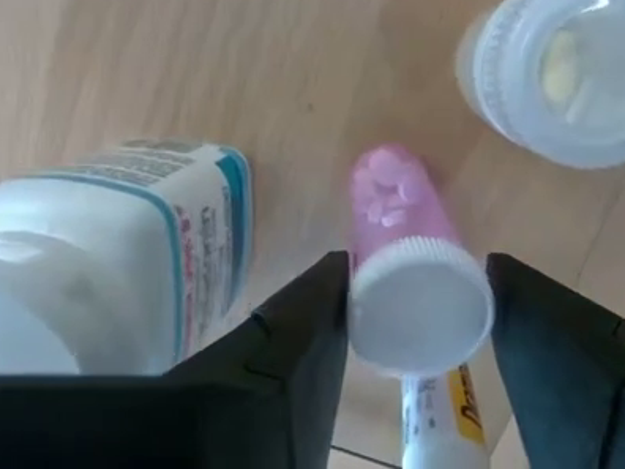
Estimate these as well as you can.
- Is the robot's tool lined up with the teal label @ x=207, y=240, allowing 0.03 meters of error? Return a boolean.
- False
- Measure how far the white cap @ x=419, y=302 is from the gripper's fingertips. (Unit: meters) Tell me briefly.
- The gap is 0.019 meters.
